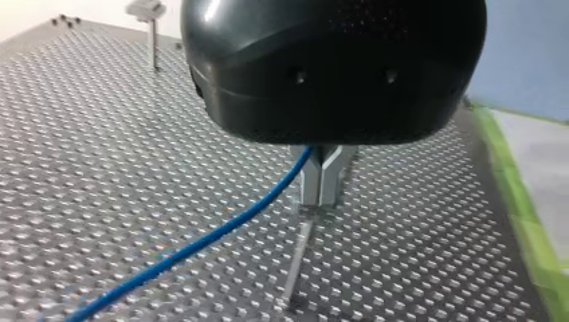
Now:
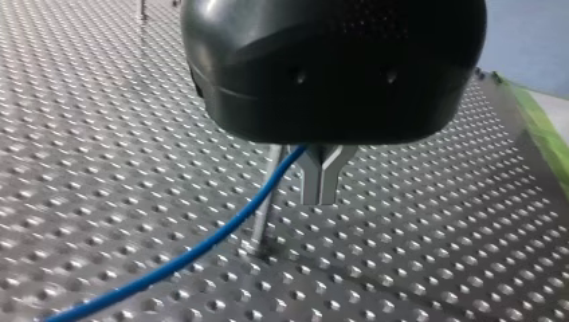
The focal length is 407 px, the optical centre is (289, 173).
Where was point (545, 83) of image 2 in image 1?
[508, 96]
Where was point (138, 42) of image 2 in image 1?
[157, 98]
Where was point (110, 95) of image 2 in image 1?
[150, 166]
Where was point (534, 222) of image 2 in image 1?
[486, 253]
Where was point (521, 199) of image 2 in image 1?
[477, 232]
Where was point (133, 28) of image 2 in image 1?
[148, 82]
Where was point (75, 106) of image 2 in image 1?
[126, 181]
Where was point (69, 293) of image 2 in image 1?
out of view
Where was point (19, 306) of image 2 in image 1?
out of view
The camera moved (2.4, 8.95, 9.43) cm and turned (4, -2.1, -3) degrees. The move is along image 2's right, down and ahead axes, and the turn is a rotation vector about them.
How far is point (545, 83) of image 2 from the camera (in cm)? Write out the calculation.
In image 1: (508, 96)
Lens distortion: small
With the camera's turn undone = (508, 96) rotated by (-4, 2.1, 3) degrees = (528, 136)
Shift in y = 136 - 83 = 53 px
Pixels from centre = 136 - 173 = -37 px
Depth = (focal length * move down - pixels from centre * move ahead) / shift = (407 * 8.95 - (-37) * 9.43) / 53 = (3642.65 - (-348.91)) / 53 = 3991.56 / 53 = 75.3 cm
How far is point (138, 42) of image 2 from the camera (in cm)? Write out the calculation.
In image 1: (157, 98)
Lens distortion: small
With the camera's turn undone = (157, 98) rotated by (-4, 2.1, 3) degrees = (178, 121)
Shift in y = 121 - 42 = 79 px
Pixels from centre = 121 - 173 = -52 px
Depth = (focal length * move down - pixels from centre * move ahead) / shift = (407 * 8.95 - (-52) * 9.43) / 79 = (3642.65 - (-490.36)) / 79 = 4133.01 / 79 = 52.3 cm
